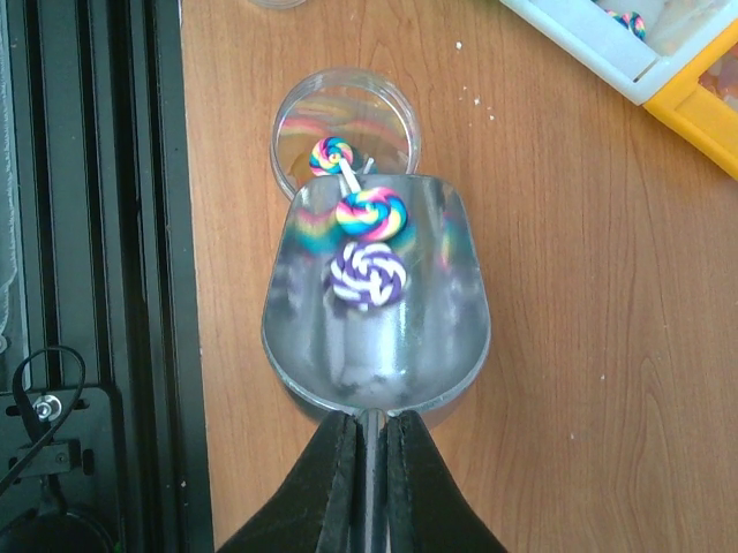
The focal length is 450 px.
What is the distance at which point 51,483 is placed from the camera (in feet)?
0.892

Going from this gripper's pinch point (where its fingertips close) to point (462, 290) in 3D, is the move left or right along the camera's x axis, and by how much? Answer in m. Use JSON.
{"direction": "right", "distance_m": 0.023}

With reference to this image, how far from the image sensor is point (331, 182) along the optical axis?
13.7cm

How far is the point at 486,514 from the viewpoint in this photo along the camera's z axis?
1.031ft

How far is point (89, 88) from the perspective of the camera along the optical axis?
281mm

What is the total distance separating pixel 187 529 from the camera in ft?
0.952

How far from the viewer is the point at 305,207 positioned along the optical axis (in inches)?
5.13

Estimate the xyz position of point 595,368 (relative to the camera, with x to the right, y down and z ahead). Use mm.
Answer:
(165, 67, 327)

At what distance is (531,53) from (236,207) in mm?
235

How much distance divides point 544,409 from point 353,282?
258 mm

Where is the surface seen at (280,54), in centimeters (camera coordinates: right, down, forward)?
(-5.9, -14.6, 29.7)

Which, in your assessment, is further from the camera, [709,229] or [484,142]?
[709,229]

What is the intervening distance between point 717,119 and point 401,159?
259mm

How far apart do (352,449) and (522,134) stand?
0.297 meters

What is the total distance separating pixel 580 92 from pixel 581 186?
0.225 ft

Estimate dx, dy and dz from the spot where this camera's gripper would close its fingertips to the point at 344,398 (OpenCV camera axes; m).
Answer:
(-0.007, -0.007, 0.004)

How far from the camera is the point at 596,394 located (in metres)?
0.327

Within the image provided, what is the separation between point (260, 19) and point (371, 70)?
0.263 ft

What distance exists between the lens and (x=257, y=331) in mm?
294

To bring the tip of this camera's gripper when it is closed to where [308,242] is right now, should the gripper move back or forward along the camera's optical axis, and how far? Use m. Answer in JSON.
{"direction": "forward", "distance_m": 0.028}

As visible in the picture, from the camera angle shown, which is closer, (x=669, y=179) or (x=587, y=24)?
(x=587, y=24)

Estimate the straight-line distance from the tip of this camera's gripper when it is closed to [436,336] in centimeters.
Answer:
2.8

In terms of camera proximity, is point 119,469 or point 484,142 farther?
point 484,142

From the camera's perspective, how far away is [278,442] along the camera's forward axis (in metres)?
0.295

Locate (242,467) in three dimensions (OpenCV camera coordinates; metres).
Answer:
(-0.083, 0.124, 0.292)
